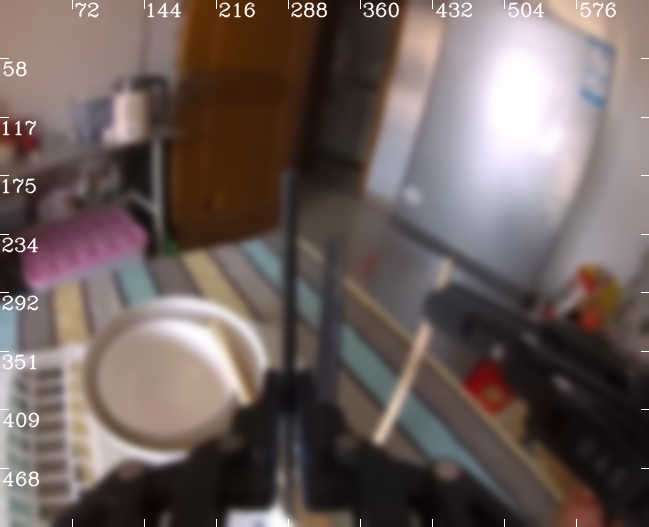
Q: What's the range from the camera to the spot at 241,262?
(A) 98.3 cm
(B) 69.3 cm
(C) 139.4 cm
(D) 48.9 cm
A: (D)
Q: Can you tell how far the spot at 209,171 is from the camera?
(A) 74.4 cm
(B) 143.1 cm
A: (B)
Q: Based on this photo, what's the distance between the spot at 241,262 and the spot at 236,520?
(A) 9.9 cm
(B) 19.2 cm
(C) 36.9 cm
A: (C)
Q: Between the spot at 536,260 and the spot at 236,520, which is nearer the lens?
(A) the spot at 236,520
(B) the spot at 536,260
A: (A)
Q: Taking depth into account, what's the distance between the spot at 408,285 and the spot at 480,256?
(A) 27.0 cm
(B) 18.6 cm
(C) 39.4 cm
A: (A)
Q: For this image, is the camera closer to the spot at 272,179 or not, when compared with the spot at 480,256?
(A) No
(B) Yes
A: (A)
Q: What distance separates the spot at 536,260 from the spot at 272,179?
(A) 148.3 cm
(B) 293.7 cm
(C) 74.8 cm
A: (A)
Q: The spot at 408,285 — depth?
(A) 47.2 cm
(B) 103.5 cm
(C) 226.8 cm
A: (B)
